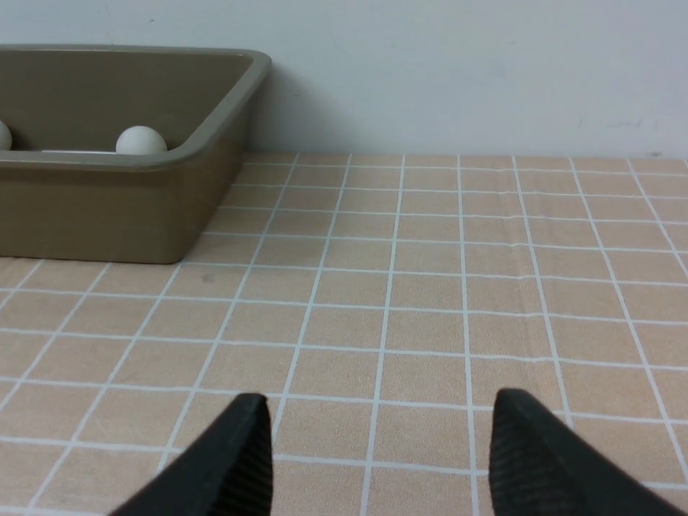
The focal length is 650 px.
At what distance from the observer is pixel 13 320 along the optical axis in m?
0.40

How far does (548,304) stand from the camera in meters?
0.40

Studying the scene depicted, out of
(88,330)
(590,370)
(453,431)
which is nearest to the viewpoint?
(453,431)

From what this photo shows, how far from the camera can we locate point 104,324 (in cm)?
39.6

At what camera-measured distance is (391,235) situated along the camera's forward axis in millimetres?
476

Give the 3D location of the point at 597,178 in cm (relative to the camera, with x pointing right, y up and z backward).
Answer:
(21.3, 6.6, -54.3)

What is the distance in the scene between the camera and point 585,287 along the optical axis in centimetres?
41.4

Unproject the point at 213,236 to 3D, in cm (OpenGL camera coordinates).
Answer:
(-9.6, 1.6, -48.2)

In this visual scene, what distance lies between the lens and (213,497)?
0.265ft

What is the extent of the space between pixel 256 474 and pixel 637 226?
1.453ft

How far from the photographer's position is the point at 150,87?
1.855 feet

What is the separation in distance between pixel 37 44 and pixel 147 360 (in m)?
0.35

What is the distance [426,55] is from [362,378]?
31.4cm

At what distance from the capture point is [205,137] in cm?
39.9

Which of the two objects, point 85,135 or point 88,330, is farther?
point 85,135

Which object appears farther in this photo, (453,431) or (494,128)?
(494,128)

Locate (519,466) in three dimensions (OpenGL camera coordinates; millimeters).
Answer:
(27, -32, -99)

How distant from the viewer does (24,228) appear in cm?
43.4

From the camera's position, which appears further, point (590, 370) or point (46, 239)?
point (46, 239)

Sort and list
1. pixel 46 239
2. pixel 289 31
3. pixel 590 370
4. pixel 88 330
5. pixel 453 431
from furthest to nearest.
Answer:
1. pixel 289 31
2. pixel 46 239
3. pixel 88 330
4. pixel 590 370
5. pixel 453 431

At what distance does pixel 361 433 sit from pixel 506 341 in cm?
10.8

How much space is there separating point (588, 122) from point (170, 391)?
42.0cm

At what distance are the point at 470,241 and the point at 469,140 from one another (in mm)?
154
